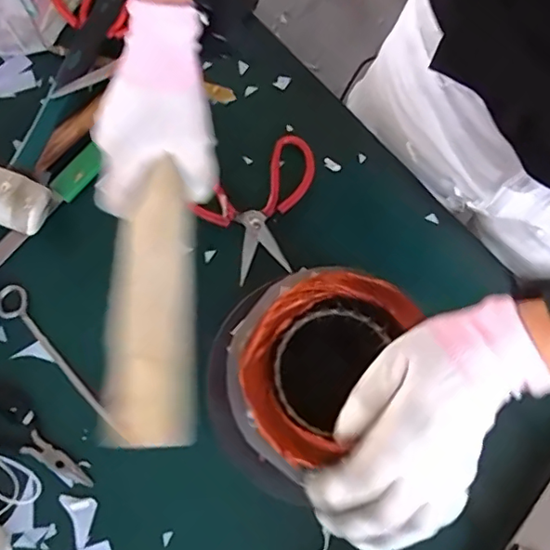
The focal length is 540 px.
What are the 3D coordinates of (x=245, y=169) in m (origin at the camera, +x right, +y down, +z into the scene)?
(-0.030, -0.110, 0.544)

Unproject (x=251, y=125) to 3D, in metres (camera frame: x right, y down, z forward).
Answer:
(-0.025, -0.158, 0.554)

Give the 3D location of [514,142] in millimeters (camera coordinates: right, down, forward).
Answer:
(174, -97, 385)

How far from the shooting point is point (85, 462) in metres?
0.473

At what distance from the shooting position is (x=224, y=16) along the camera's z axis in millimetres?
377

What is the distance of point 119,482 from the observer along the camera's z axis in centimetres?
47.0

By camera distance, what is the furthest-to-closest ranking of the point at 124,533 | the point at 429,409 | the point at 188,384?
1. the point at 124,533
2. the point at 188,384
3. the point at 429,409

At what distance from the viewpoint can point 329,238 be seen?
0.525 m

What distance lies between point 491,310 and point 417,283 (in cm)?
18.8

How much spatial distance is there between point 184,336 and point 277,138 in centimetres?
28.2

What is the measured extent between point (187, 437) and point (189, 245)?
0.389 ft

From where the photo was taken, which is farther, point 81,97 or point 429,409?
point 81,97

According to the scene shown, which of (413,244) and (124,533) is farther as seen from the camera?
(413,244)

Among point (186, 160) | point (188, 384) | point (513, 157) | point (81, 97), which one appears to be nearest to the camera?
point (188, 384)

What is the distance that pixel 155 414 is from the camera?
32.4 cm

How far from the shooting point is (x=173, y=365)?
0.333 m

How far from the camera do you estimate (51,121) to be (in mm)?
514

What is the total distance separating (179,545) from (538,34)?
0.463 metres

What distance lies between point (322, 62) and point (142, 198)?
50.05 inches

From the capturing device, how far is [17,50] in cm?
56.3

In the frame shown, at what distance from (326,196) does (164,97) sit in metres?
0.222

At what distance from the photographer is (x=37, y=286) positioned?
0.509 m
